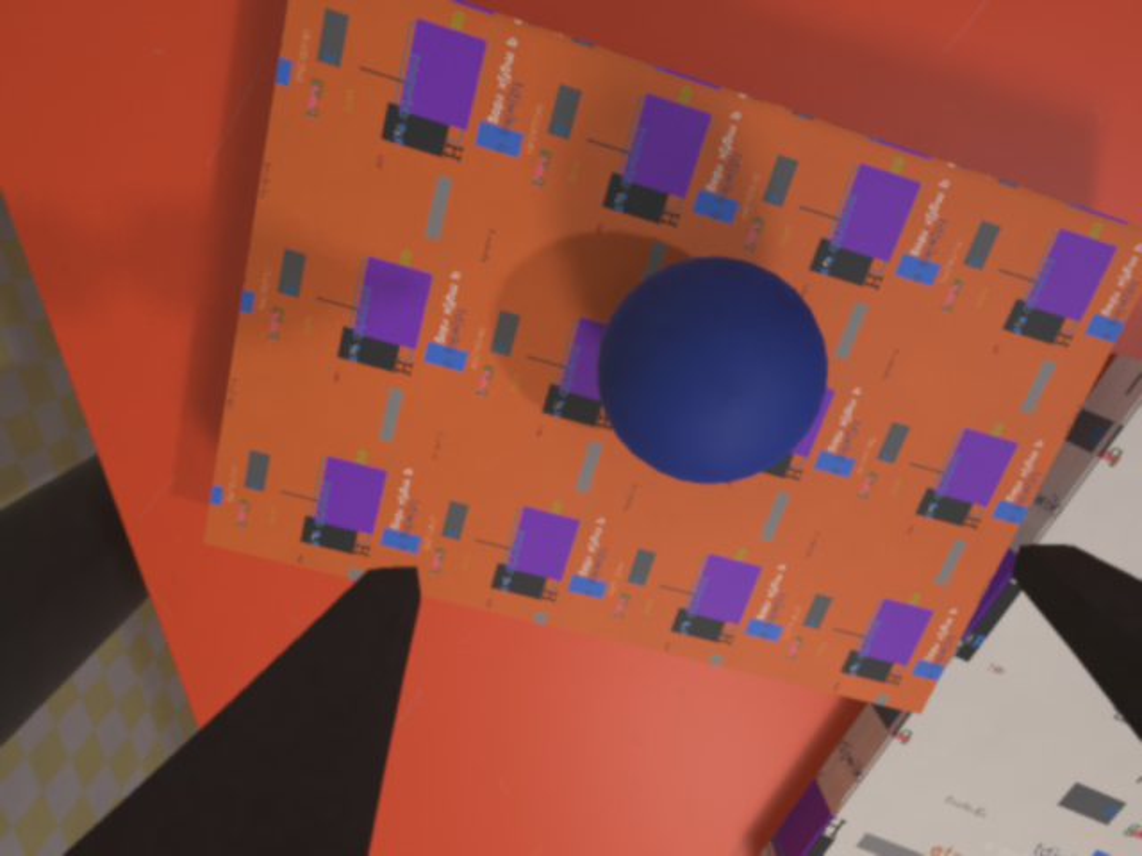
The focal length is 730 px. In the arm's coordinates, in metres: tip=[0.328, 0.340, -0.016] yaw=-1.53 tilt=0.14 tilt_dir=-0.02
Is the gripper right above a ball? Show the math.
Ball: pixel (712, 370)
Going straight down, the gripper lands at: (642, 396)
Error right in the picture ≈ 0.014 m
Error up in the picture ≈ 0.007 m
Picture right, in the arm's axes = (cos(yaw), sin(yaw)) = (cos(-1.53), sin(-1.53)) = (0.041, -0.999)
Picture up, in the arm's axes = (-sin(yaw), cos(yaw)) = (0.999, 0.041)
Move = error right · picture right + error up · picture up = 0.014 · (0.041, -0.999) + 0.007 · (0.999, 0.041) = (0.008, -0.014) m
Goal = tip + move = (0.328, 0.340) + (0.008, -0.014) = (0.336, 0.326) m
Distance to move = √(0.008² + (-0.014)²) = 0.016 m
Lined up (within 0.02 m)? 0.016 < 0.02, so yes
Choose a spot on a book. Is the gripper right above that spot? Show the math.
Book: pixel (498, 291)
Going straight down, the gripper lands at: (642, 396)
Error right in the picture ≈ -0.034 m
Error up in the picture ≈ 0.018 m
Picture right, in the arm's axes = (cos(yaw), sin(yaw)) = (cos(-1.53), sin(-1.53)) = (0.041, -0.999)
Picture up, in the arm's axes = (-sin(yaw), cos(yaw)) = (0.999, 0.041)
Move = error right · picture right + error up · picture up = -0.034 · (0.041, -0.999) + 0.018 · (0.999, 0.041) = (0.017, 0.035) m
Goal = tip + move = (0.328, 0.340) + (0.017, 0.035) = (0.345, 0.375) m
Distance to move = √(0.017² + 0.035²) = 0.039 m
Lined up (within 0.02 m)? 0.039 ≥ 0.02, so no
